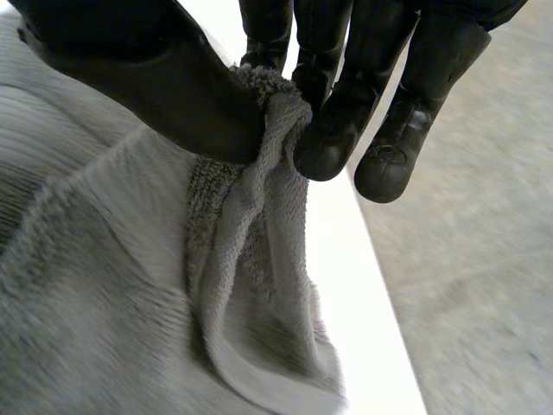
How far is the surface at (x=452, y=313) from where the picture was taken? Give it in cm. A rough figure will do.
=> 54 cm.
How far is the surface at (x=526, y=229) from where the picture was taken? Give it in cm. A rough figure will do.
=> 51 cm.
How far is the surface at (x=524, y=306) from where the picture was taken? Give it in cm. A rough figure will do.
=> 49 cm.
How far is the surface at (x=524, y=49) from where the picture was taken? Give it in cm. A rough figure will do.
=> 59 cm.
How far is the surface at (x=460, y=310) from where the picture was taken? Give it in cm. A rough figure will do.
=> 53 cm.
